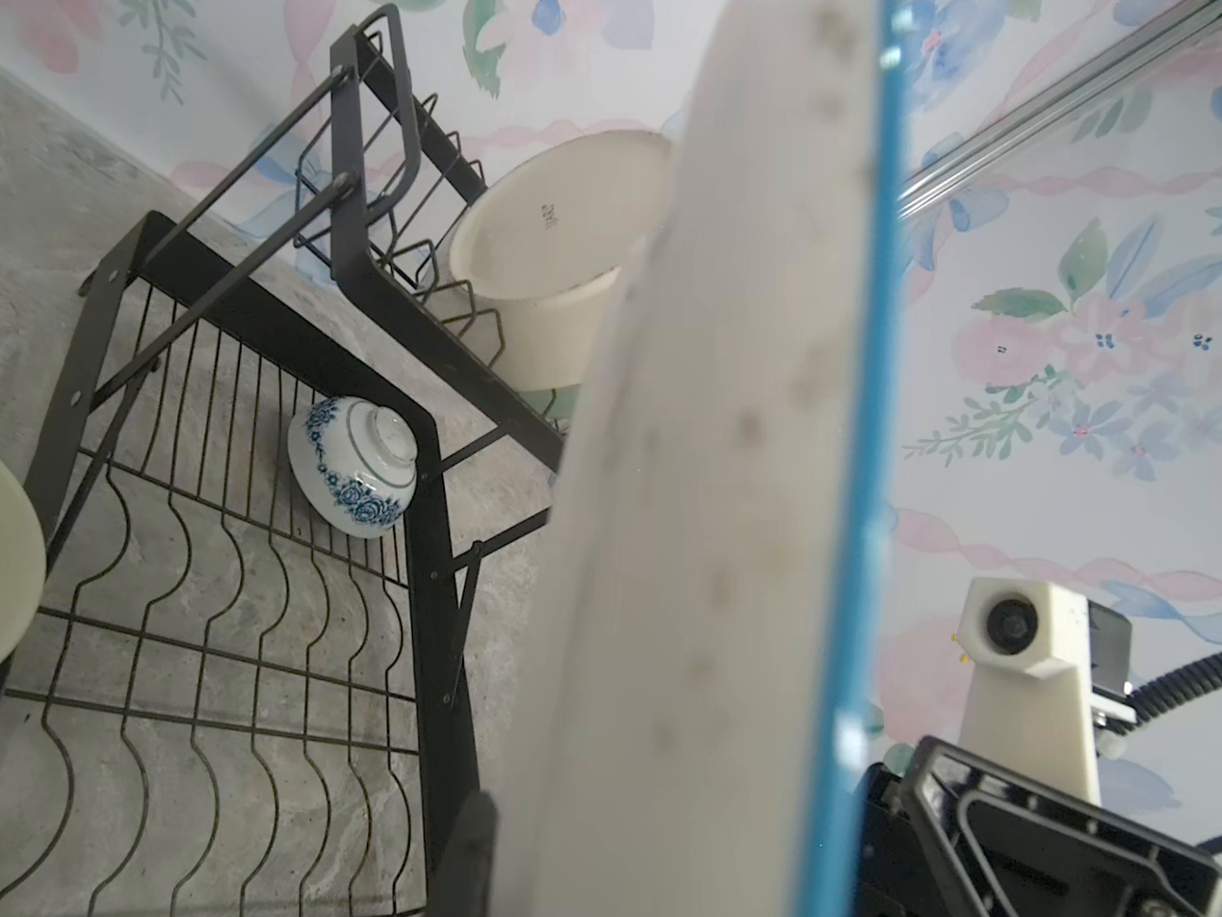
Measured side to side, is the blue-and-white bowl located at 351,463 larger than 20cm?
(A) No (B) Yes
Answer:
A
